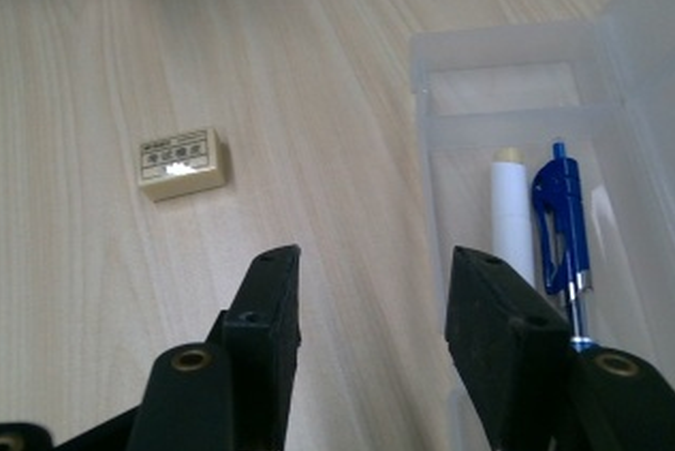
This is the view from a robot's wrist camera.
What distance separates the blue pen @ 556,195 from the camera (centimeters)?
16.2
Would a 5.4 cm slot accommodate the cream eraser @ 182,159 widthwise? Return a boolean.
True
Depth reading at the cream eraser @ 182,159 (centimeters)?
18.2
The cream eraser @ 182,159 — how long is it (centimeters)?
3.4
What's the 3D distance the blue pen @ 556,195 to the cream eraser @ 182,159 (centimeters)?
13.9
